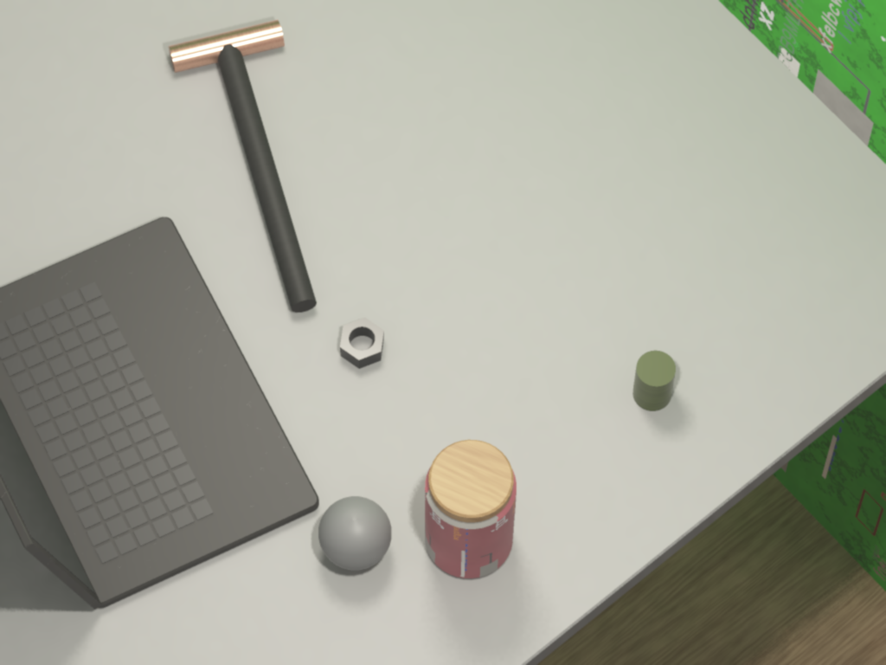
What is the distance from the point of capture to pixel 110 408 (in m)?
3.123

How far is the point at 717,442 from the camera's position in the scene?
312.7 centimetres

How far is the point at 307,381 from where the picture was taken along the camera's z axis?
3.151 meters

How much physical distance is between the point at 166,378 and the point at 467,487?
1.144 ft

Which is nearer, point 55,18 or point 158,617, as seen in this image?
point 158,617

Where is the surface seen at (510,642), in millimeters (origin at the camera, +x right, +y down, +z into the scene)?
(60, 280, 3041)

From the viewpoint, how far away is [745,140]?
326.5 cm

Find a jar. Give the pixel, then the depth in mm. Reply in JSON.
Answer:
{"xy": [470, 508], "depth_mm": 2941}

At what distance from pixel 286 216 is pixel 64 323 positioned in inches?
9.20

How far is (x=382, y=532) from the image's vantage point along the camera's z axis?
3028 millimetres

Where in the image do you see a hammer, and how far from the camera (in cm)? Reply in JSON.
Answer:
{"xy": [254, 141], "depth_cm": 323.1}

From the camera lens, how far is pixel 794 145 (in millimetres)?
3263

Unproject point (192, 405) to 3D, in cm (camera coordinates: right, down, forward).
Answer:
(-23.2, 6.8, 312.6)

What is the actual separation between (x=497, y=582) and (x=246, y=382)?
11.92 inches

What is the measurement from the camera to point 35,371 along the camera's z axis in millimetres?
3139

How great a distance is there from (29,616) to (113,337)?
0.281 metres

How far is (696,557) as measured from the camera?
3978mm

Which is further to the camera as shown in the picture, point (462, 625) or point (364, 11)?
point (364, 11)

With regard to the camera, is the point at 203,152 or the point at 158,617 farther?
the point at 203,152
